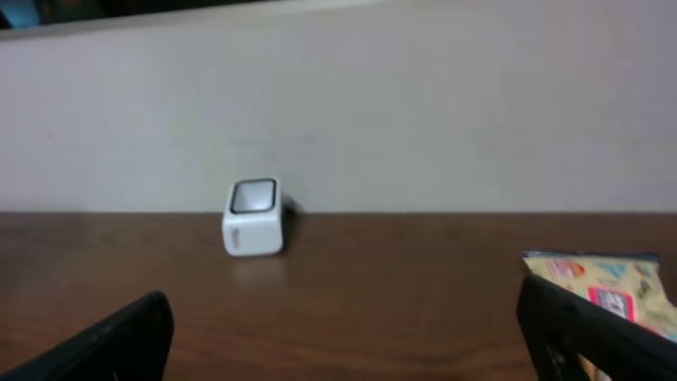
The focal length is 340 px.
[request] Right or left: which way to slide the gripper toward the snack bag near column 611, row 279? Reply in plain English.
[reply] Right.
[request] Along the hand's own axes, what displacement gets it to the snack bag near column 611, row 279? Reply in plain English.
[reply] Shift 29.1 cm right, 16.5 cm down and 21.7 cm forward.
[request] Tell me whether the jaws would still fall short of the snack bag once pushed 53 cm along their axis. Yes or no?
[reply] no
